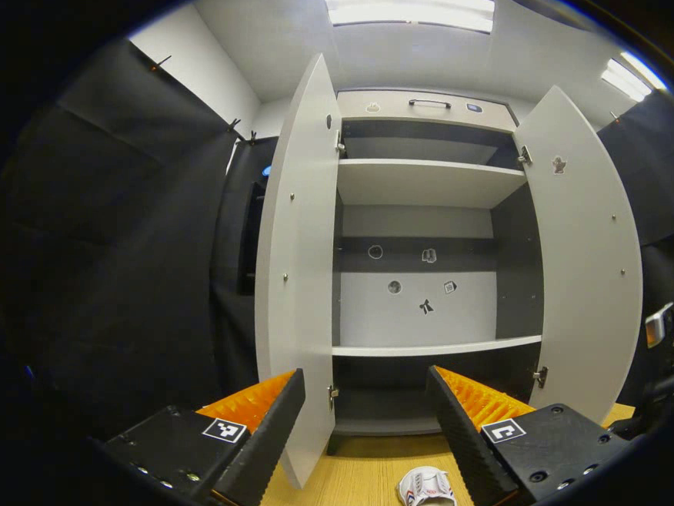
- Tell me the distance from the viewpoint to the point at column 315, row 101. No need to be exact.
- 32 centimeters
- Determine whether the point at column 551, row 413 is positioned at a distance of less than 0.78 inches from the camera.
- no
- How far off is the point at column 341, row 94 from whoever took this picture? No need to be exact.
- 57 centimeters
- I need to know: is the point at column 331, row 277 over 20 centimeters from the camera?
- yes
